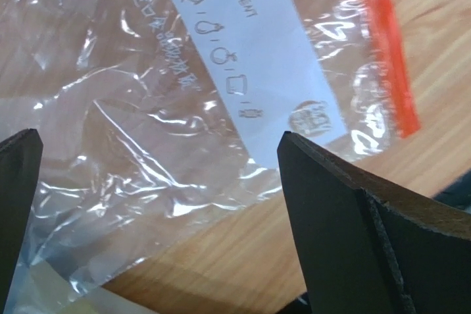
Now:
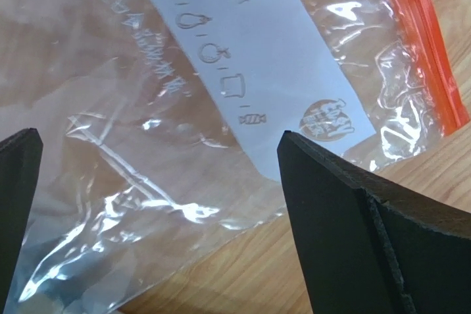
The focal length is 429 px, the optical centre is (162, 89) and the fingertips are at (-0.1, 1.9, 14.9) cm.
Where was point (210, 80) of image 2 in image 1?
[218, 78]
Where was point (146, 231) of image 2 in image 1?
[147, 209]
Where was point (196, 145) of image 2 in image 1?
[200, 133]
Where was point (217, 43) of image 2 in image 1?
[227, 48]
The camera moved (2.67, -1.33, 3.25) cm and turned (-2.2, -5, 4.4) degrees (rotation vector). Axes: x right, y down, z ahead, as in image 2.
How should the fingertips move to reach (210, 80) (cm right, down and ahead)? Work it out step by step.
Match in image 1: (218, 78)
Lens distortion: small
With the camera's turn undone = (218, 78) rotated by (2.2, 5, -4.4) degrees = (255, 55)
Disparity in x = 255 - 210 = 45 px
Pixels from centre = 255 - 162 = 93 px
Depth = (focal length * move right - pixels from centre * move ahead) / disparity = (429 * 2.67 - 93 * 3.25) / 45 = (1145.43 - 302.25) / 45 = 843.18 / 45 = 18.7 cm
Right of the camera = (x - centre x) * depth / focal length = (210 - 162) * 18.7 / 429 = 2.1 cm
Down from the camera = (y - centre y) * depth / focal length = (80 - 89) * 18.7 / 429 = -0.4 cm
Offset = (right, down, depth) - fingertips = (2.1, -0.4, 18.7) - (-0.1, 1.9, 14.9) = (2.2, -2.3, 3.8) cm
Would closing now pinch that exact spot? no
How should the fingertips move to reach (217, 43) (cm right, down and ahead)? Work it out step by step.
Match in image 1: (227, 48)
Lens distortion: small
With the camera's turn undone = (227, 48) rotated by (2.2, 5, -4.4) degrees = (262, 24)
Disparity in x = 262 - 217 = 45 px
Pixels from centre = 262 - 162 = 100 px
Depth = (focal length * move right - pixels from centre * move ahead) / disparity = (429 * 2.67 - 100 * 3.25) / 45 = (1145.43 - 325) / 45 = 820.43 / 45 = 18.2 cm
Right of the camera = (x - centre x) * depth / focal length = (217 - 162) * 18.2 / 429 = 2.3 cm
Down from the camera = (y - centre y) * depth / focal length = (43 - 89) * 18.2 / 429 = -2.0 cm
Offset = (right, down, depth) - fingertips = (2.3, -2.0, 18.2) - (-0.1, 1.9, 14.9) = (2.4, -3.9, 3.3) cm
Would closing now pinch that exact spot? no
